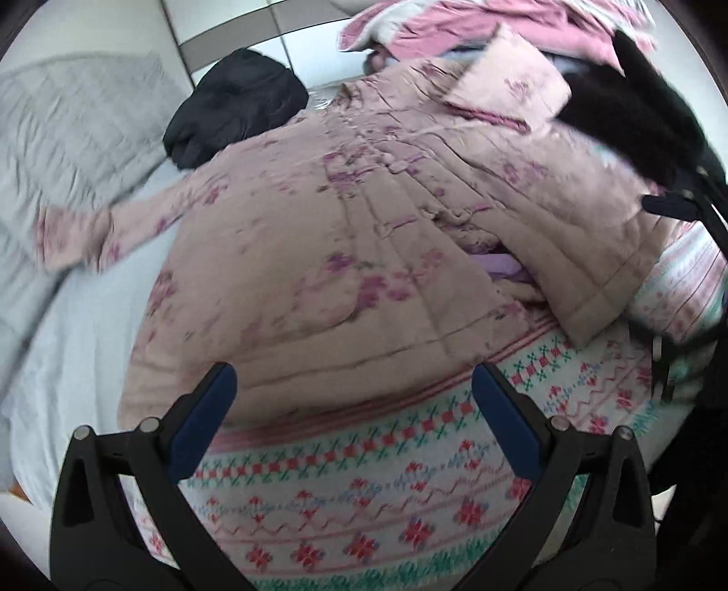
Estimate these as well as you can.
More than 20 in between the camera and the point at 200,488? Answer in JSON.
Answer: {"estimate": false}
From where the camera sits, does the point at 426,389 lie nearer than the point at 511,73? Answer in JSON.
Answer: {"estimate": true}
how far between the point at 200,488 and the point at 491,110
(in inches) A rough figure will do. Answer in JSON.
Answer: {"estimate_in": 31}
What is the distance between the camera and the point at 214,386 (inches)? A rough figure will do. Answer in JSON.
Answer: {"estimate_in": 4}
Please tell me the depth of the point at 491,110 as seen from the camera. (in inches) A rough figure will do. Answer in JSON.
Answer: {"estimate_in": 19}
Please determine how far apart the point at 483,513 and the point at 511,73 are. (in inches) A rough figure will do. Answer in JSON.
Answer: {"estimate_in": 30}
